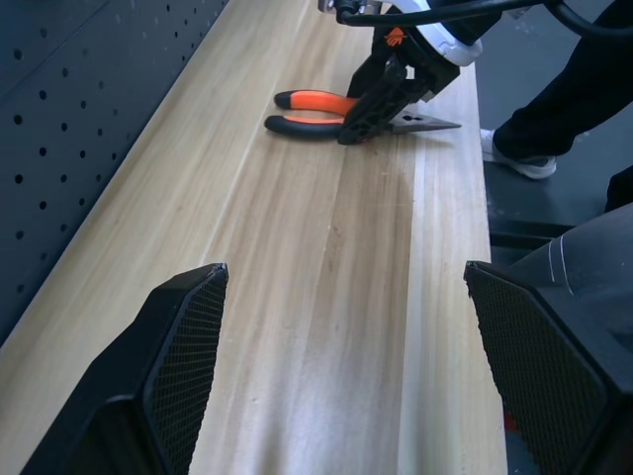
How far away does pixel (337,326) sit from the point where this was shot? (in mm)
Maybe 236 mm.
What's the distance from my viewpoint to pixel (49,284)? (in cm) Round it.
The camera is 24 cm from pixel (49,284).
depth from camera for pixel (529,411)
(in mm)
It's about 74 mm away.
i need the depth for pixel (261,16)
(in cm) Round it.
That's 43 cm.
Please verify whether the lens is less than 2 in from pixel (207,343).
No
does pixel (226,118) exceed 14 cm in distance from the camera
Yes
